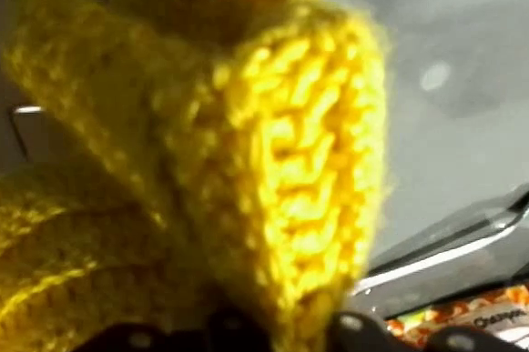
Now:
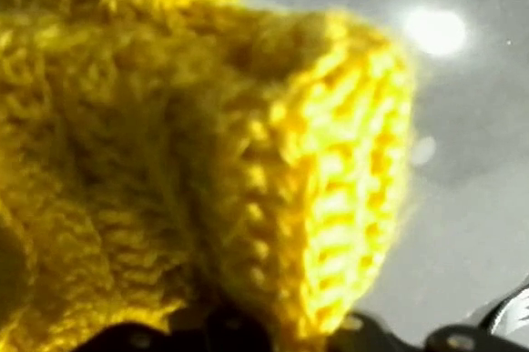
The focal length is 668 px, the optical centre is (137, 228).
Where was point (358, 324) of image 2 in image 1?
on the gripper
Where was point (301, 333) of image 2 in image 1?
moved
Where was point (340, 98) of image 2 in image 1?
moved
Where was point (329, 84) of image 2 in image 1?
moved
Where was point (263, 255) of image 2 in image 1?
moved
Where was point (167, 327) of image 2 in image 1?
moved
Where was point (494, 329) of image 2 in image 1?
out of view
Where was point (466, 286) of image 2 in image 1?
[522, 158]
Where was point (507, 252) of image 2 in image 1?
out of view
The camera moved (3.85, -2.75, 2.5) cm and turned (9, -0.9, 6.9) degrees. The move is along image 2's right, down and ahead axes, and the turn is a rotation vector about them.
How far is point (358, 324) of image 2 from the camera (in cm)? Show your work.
In image 1: it moves with the camera, so can't triangulate
Depth by eye ≈ 12.8 cm
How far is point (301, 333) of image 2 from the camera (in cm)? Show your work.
In image 1: it moved, so can't triangulate
Depth by eye ≈ 12.2 cm
